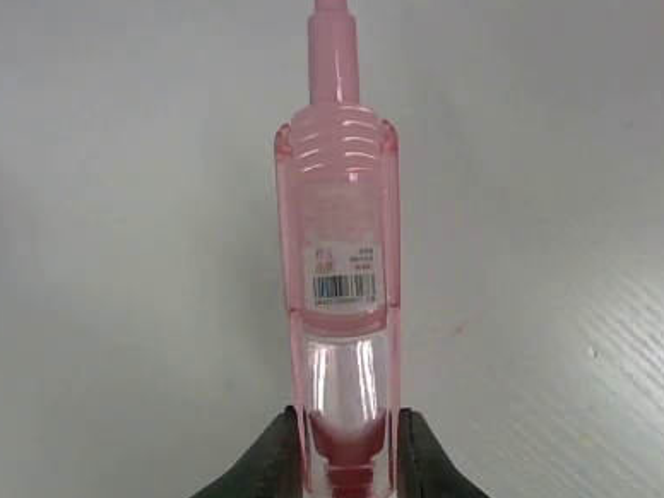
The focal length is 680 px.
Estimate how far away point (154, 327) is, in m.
0.24
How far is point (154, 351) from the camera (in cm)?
23.9
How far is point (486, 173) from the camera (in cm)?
23.3
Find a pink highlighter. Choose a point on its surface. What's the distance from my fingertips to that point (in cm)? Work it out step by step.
Where the fingertips would meet: at (352, 429), depth ≈ 14.9 cm
Pink highlighter: at (336, 153), depth ≈ 14.8 cm
Ahead = object depth - fingertip depth = 14.8 - 14.9 = -0.1 cm
Right of the fingertips ≈ -0.4 cm
Down from the fingertips ≈ -6.1 cm
Straight-line distance = √(ahead² + right² + down²) = √((-0.1)² + (-0.4)² + (-6.1)²) = 6.1 cm
